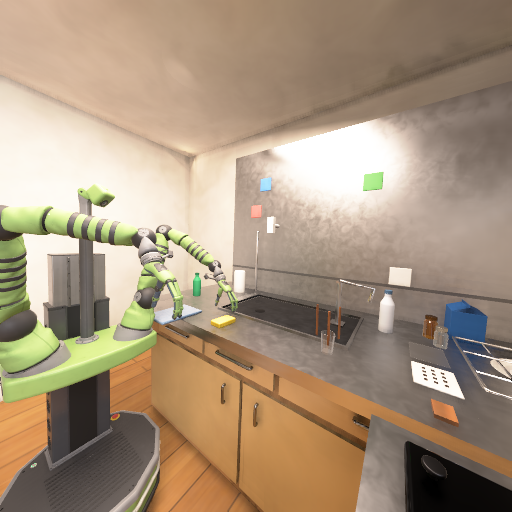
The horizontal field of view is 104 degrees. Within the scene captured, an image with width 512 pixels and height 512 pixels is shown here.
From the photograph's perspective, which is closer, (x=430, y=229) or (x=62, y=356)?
(x=62, y=356)

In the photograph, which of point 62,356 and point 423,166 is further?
point 423,166

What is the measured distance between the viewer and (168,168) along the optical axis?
8.752 ft

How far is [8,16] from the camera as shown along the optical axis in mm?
1117

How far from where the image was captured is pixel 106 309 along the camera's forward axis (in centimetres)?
110.1

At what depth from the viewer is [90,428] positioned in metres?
1.080

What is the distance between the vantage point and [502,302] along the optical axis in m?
1.074

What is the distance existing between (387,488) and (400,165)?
1564mm

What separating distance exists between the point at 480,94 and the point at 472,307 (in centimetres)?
117.4

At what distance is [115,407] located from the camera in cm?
162.9

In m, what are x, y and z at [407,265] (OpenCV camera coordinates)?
(0.995, 0.062, 1.308)

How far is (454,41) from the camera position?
1156 mm

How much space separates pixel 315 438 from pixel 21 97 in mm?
3070

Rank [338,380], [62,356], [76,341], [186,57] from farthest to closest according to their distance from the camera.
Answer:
[186,57]
[76,341]
[62,356]
[338,380]

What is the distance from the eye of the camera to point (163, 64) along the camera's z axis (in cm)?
138.5

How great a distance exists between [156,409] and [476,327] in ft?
7.269

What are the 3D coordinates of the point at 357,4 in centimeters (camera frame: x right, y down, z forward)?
(50.9, -126.1, 99.8)

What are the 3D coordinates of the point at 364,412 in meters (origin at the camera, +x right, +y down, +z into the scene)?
(0.345, 0.498, 0.633)

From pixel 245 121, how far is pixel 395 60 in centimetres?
123.7

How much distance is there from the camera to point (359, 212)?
146.2 centimetres

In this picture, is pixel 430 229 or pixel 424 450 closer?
pixel 424 450

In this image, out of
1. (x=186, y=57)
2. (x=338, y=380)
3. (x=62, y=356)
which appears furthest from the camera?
(x=186, y=57)

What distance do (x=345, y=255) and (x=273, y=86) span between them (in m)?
1.419
